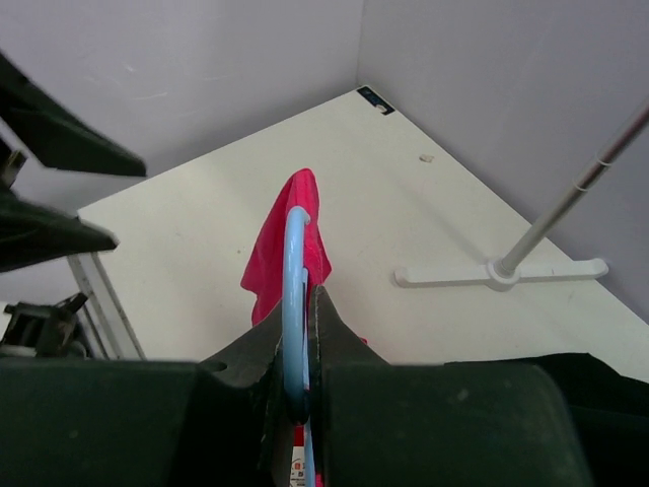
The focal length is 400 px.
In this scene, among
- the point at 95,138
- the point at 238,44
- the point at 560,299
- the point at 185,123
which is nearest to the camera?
the point at 95,138

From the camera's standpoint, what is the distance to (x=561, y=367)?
1.837ft

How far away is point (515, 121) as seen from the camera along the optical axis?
0.699 m

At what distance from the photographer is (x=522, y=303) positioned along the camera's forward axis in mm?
668

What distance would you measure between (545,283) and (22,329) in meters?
0.778

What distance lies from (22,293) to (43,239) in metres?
0.546

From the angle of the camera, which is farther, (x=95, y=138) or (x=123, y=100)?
(x=123, y=100)

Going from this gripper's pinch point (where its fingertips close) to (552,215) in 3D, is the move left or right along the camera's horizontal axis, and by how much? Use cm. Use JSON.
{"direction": "right", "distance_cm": 30.8}

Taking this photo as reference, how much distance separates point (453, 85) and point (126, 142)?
2.088 feet

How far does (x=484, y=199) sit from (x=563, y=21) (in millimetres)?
322

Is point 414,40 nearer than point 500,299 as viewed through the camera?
No

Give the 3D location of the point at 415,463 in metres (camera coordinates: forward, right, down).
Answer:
(0.028, 0.006, 0.015)

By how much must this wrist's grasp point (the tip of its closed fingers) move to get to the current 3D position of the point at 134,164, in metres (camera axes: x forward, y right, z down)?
(0.119, -0.123, -0.074)

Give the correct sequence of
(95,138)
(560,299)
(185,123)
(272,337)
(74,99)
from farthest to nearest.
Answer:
(185,123) → (560,299) → (74,99) → (95,138) → (272,337)

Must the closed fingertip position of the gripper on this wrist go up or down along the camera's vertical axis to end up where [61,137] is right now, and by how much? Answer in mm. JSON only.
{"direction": "up", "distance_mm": 88}

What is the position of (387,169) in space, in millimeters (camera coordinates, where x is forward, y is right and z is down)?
(824, 130, -165)

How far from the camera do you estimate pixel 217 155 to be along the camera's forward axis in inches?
32.66

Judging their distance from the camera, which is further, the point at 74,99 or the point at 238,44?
the point at 238,44

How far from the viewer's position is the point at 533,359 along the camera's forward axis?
0.588 m

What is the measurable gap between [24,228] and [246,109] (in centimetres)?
70.1

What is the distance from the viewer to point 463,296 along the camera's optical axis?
672 mm

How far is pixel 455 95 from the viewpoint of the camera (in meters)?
0.778

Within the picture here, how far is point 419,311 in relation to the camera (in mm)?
654

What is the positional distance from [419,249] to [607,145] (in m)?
0.347

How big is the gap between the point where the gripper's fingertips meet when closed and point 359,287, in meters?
0.532

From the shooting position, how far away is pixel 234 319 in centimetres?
63.7

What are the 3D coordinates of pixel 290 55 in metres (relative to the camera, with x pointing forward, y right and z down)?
(0.818, -0.071, -0.402)
